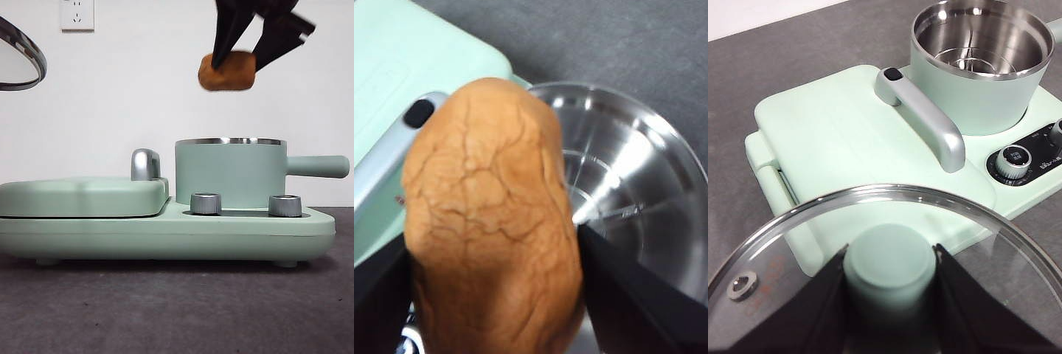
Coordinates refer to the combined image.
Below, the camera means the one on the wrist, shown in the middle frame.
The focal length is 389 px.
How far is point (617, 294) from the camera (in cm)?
8.8
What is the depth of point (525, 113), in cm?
11.4
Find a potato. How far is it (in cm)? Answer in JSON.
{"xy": [491, 221], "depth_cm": 10.2}
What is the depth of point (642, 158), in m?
0.234
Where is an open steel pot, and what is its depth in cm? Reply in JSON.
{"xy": [641, 186], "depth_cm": 24.6}
